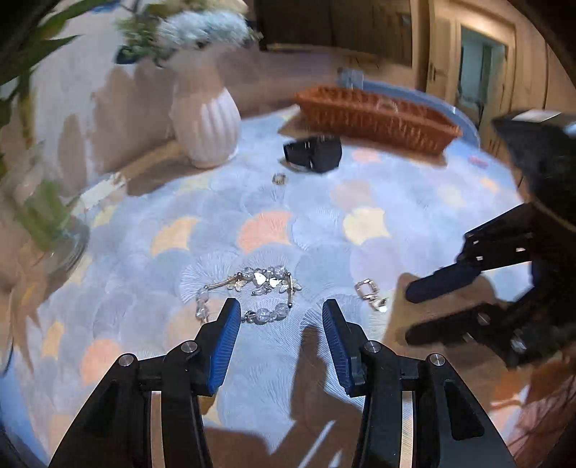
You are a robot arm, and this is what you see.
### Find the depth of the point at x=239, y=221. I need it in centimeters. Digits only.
20.7

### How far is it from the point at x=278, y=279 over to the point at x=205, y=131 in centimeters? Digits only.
20.3

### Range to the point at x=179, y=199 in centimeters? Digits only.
24.0

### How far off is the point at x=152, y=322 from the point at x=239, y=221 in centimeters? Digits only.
12.0

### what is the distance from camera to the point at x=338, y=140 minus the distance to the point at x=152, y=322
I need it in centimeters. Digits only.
10.1

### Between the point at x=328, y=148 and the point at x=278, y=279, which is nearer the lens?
point at x=278, y=279

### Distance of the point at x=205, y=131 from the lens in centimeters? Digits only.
23.5

